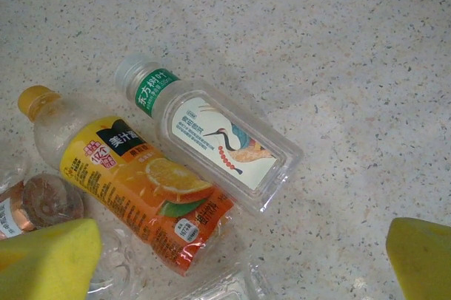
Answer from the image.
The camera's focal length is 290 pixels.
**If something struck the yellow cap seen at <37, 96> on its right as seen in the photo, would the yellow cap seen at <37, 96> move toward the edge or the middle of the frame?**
the edge

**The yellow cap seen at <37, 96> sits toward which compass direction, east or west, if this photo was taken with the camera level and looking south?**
east

